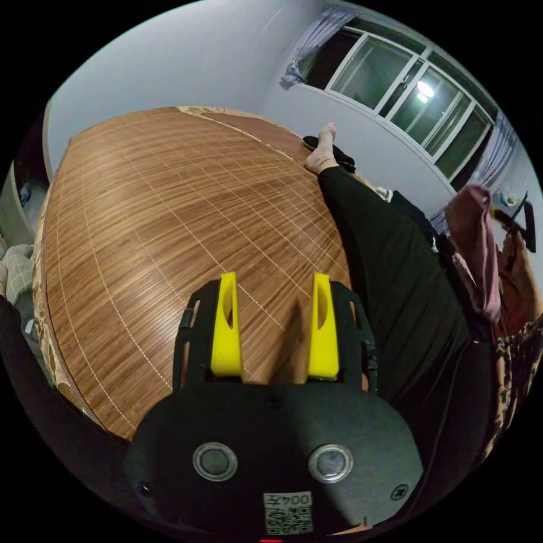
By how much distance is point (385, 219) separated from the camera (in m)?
0.293

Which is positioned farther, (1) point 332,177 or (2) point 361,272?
(1) point 332,177

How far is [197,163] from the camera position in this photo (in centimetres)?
32.0

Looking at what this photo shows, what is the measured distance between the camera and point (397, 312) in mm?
203

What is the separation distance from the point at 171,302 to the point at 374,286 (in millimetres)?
314

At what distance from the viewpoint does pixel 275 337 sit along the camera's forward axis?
7.61 inches

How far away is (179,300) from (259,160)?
0.501m

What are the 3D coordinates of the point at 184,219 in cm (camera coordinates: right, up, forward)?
(-14.8, 9.2, 22.6)

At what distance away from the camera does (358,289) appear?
0.937 feet

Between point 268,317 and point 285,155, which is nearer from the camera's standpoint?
point 268,317

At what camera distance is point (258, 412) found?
0.042m

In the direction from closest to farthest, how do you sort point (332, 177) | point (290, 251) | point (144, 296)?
point (144, 296) → point (290, 251) → point (332, 177)

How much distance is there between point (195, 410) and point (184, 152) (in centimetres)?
55.1

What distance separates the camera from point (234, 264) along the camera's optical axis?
22.3 centimetres

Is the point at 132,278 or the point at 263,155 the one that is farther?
the point at 263,155

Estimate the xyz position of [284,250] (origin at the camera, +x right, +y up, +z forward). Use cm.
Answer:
(1.6, 4.6, 27.6)

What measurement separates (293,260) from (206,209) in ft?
0.588

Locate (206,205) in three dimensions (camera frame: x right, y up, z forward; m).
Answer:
(-0.125, 0.129, 0.259)

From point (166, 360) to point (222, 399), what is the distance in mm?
138

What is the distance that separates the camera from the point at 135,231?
18.1 cm

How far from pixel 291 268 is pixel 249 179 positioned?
0.267m

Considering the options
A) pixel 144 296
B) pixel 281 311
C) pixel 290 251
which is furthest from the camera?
pixel 290 251

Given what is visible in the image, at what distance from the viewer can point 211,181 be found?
30.1 centimetres
